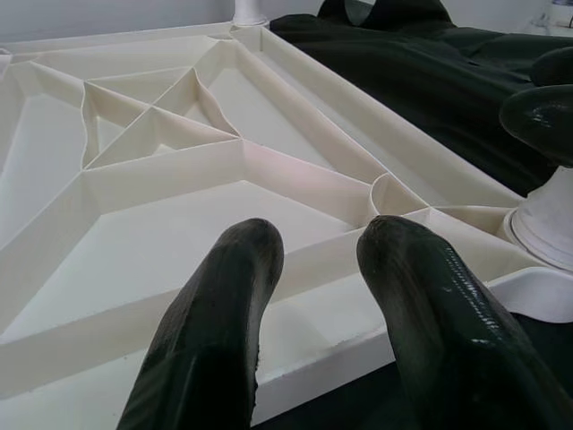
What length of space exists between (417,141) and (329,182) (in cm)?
6.8

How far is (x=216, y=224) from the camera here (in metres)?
0.17

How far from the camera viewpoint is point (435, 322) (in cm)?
6.2

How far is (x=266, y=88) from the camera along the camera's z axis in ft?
0.93

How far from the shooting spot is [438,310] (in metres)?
0.06

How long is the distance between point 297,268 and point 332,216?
0.169 ft

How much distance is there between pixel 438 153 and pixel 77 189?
174mm

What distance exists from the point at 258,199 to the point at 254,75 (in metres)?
0.16

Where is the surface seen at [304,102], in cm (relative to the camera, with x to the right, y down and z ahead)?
(0.9, -7.5, 22.5)

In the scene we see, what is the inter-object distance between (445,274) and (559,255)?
3.20 inches

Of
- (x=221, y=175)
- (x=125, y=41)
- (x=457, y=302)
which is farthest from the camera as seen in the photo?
(x=125, y=41)

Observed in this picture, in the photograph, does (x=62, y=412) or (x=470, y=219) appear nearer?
(x=62, y=412)

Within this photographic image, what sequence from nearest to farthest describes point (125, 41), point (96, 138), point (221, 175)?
point (221, 175) → point (96, 138) → point (125, 41)

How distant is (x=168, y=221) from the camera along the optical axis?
0.570 feet

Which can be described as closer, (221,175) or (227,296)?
(227,296)

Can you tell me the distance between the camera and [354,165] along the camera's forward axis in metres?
0.19

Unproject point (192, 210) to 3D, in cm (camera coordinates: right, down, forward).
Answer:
(-4.9, -0.6, 18.0)

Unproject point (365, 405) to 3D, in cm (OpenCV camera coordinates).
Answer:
(2.4, 5.9, 11.7)

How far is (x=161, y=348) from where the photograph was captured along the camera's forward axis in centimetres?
5.9

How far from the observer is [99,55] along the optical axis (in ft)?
1.00

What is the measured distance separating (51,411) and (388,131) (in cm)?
20.4

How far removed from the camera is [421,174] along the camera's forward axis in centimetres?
20.0

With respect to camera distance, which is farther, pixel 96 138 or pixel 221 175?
pixel 96 138
